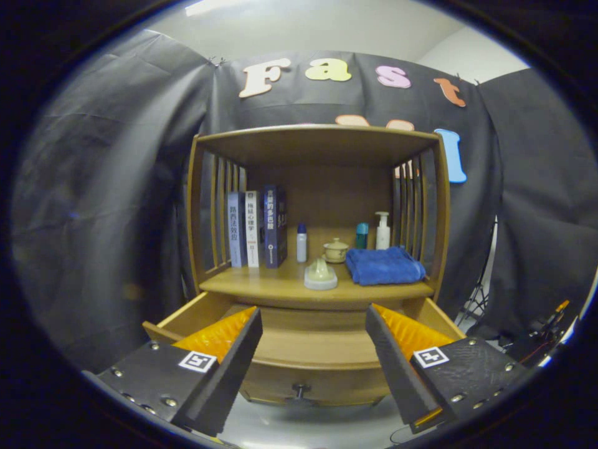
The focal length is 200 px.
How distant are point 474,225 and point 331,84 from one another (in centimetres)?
104.1

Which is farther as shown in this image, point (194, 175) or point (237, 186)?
point (237, 186)

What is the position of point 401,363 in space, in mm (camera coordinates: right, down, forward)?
(44, 71, 61)

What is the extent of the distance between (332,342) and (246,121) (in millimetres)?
1009

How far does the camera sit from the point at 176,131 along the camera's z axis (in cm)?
67.7

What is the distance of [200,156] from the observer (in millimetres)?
416

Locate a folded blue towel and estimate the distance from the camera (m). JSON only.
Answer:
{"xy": [385, 264], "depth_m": 0.432}

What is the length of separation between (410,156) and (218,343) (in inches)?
24.66

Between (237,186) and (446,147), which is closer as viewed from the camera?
(237,186)

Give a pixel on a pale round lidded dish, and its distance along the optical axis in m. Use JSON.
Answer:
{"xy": [336, 253], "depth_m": 0.607}

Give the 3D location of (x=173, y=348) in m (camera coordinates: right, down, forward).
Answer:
(-0.063, 0.067, 0.065)

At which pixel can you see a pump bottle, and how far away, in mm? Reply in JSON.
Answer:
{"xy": [382, 231], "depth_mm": 612}

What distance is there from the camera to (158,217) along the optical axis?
0.673 metres

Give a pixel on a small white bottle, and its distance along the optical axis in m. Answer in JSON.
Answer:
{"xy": [301, 241], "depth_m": 0.634}

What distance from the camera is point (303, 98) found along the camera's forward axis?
78.0 centimetres

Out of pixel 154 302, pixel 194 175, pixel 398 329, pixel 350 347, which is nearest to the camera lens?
pixel 398 329

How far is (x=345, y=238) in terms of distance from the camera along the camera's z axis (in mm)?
710

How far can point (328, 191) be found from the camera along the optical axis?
0.710 m

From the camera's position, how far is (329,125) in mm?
376

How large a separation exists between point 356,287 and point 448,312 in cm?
91.6

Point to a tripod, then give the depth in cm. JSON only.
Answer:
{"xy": [475, 299], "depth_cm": 86.7}

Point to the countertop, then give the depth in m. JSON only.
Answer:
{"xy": [260, 284], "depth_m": 0.450}

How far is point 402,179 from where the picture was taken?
57.9 cm
